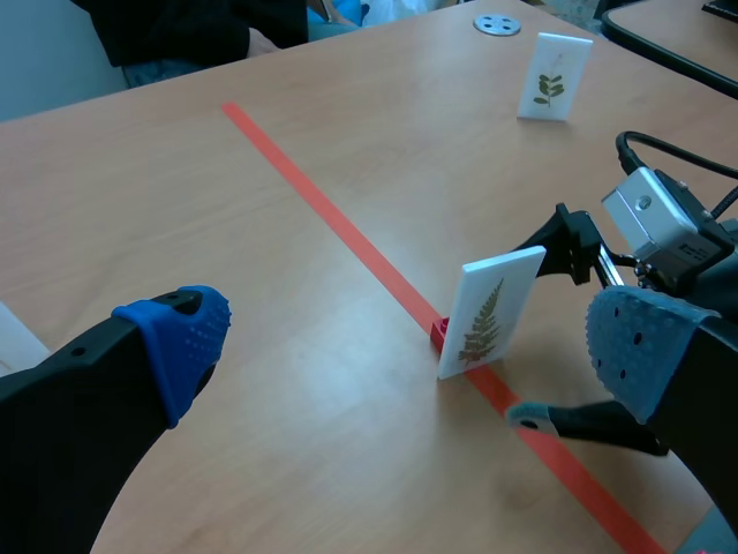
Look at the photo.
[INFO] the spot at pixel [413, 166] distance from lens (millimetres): 471
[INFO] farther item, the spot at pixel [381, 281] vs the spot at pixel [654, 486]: spot at pixel [381, 281]
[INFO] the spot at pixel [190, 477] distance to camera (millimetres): 280
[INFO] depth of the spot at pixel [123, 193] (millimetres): 425
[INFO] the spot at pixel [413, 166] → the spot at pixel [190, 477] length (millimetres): 345
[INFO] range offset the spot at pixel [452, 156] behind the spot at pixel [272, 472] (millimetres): 199
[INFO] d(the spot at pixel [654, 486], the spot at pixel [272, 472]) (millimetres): 245
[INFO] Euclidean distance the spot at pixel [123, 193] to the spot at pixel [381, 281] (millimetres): 260
